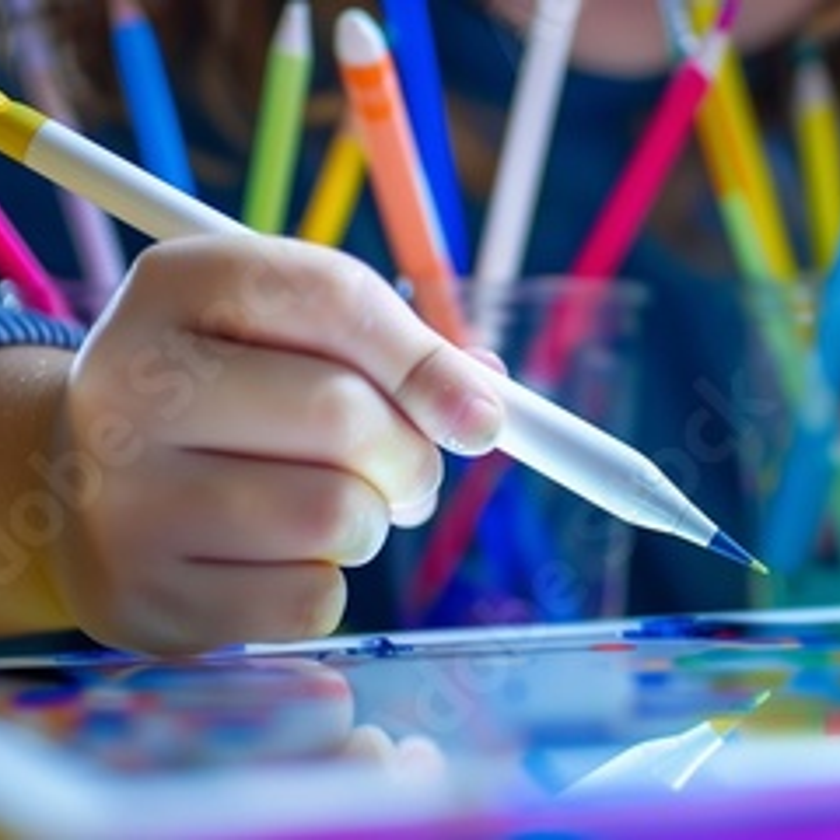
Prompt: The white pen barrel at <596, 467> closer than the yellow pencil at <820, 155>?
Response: yes

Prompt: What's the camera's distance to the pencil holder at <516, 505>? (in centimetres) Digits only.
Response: 56.7

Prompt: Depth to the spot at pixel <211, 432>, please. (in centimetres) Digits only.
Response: 45.4

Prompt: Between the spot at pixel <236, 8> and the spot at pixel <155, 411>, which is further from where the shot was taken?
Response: spot at pixel <236, 8>

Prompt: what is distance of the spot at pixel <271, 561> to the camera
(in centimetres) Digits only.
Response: 46.7

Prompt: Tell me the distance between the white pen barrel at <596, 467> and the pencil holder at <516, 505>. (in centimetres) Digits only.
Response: 12.1

